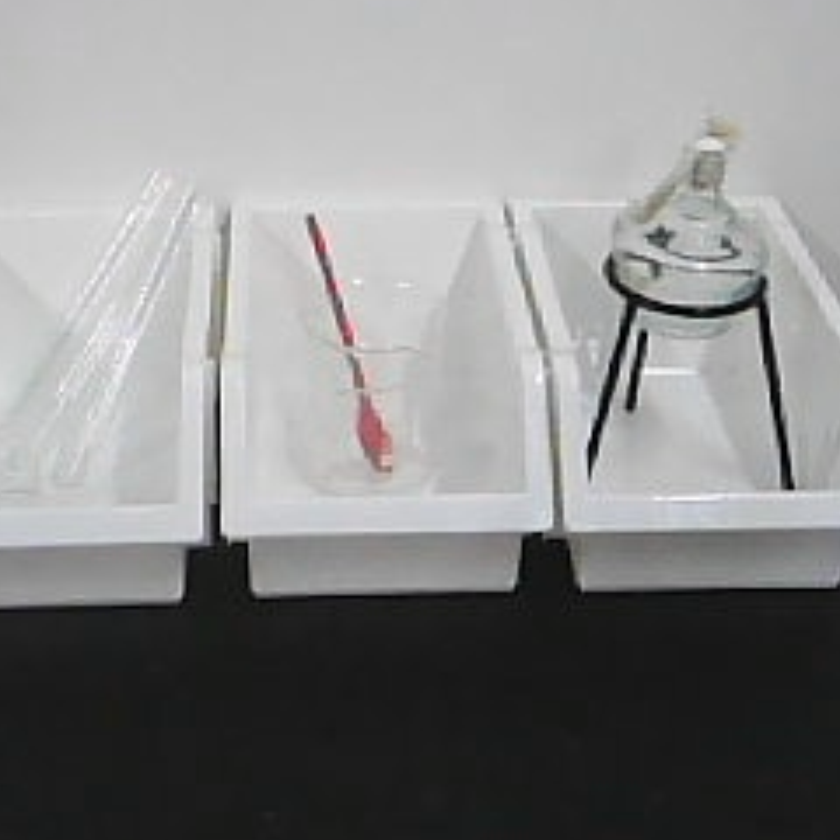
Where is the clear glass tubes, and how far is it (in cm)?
(110, 334), 96.6 cm
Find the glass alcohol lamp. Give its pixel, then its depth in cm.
(677, 281), 86.1 cm
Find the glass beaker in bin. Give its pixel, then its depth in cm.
(365, 400), 92.3 cm
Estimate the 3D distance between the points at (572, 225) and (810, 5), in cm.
17.8
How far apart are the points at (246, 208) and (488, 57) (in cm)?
16.0
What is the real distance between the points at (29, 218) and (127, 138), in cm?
7.1
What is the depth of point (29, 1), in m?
0.924
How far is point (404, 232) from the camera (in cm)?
97.9
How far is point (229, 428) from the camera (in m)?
0.808
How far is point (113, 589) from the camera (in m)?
0.821
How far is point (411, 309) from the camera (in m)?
0.985
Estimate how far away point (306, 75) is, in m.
0.950
